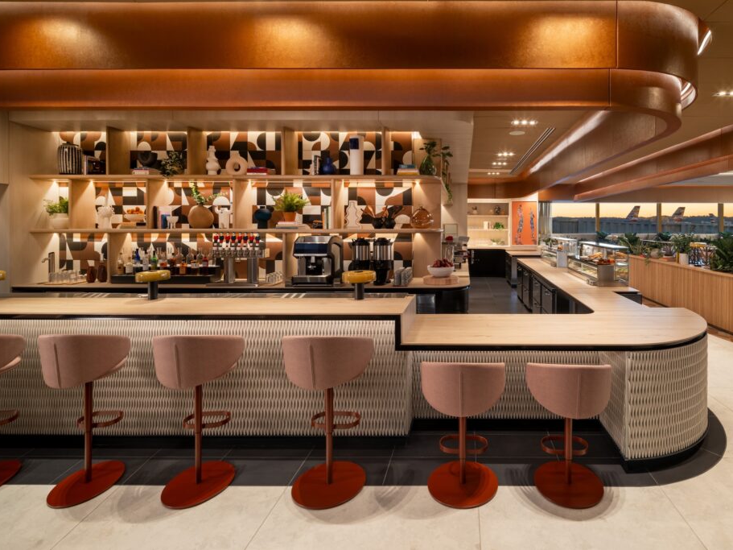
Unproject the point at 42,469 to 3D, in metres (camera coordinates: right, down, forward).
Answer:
(-2.10, 1.26, 3.08)

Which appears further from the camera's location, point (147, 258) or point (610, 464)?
point (147, 258)

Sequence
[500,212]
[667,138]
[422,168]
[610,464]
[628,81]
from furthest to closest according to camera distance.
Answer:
[500,212] → [667,138] → [422,168] → [628,81] → [610,464]

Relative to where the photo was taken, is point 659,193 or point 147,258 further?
point 659,193

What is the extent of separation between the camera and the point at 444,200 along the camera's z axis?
8013mm

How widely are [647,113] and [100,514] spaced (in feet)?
16.2

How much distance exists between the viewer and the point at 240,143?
5818mm

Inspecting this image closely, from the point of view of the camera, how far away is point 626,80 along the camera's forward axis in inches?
147

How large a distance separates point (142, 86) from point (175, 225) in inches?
76.8

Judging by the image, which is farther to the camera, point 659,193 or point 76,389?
point 659,193

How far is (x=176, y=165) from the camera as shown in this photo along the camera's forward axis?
5.49 metres

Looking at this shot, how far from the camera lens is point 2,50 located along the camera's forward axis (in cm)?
371

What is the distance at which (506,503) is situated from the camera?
8.51ft

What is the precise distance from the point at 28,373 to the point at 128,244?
280cm

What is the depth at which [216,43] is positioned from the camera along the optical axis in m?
3.59

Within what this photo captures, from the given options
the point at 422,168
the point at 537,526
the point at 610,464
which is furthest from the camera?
the point at 422,168

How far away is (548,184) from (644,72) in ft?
24.0

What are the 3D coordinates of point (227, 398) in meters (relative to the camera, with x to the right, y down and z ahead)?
(-0.98, 0.87, 3.34)

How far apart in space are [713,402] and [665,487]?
1.81 metres

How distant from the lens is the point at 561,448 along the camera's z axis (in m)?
3.20

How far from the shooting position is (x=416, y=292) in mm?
5123

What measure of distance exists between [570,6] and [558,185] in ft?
41.3

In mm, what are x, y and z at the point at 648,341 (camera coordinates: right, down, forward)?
(1744, 408, 2862)
